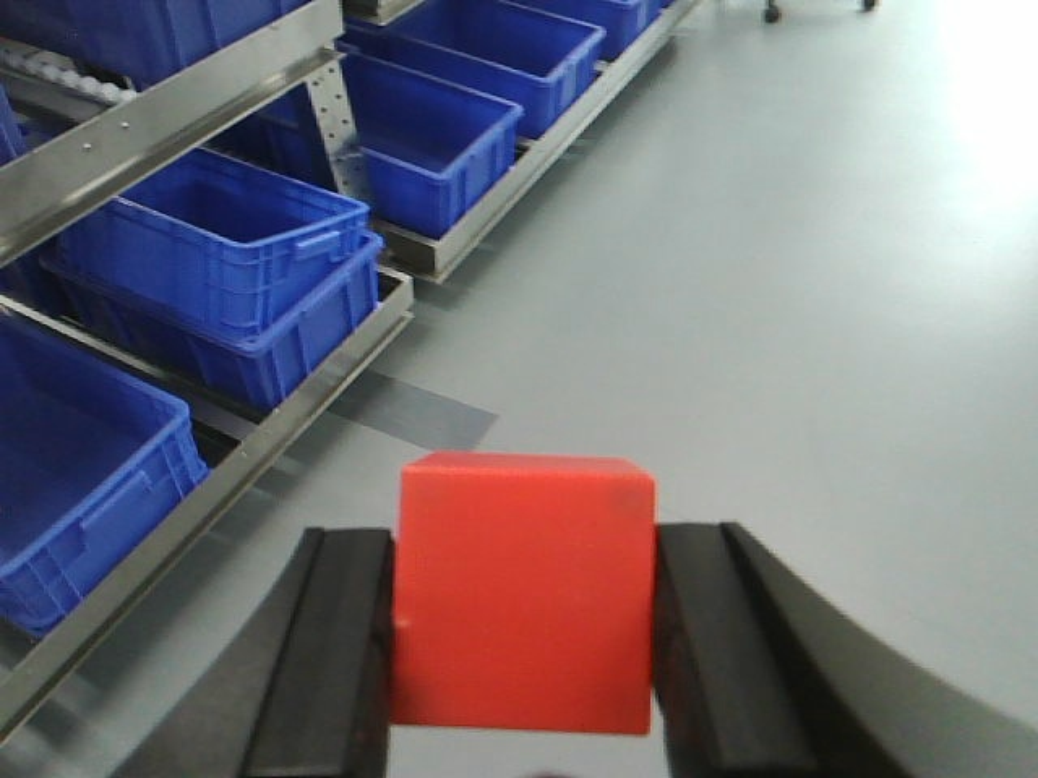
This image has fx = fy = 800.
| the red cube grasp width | 0.035 m |
